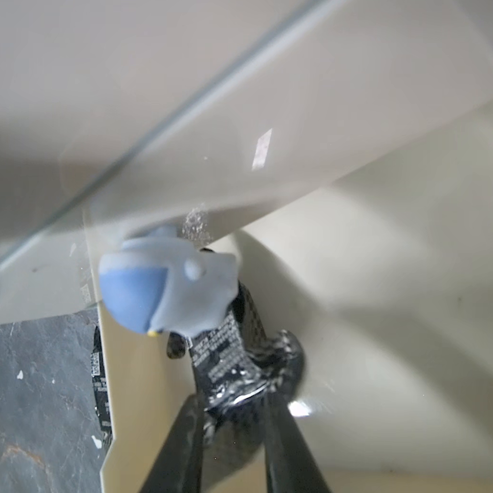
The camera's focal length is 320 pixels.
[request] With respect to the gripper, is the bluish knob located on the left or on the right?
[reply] left
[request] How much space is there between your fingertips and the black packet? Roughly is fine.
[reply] 45 millimetres
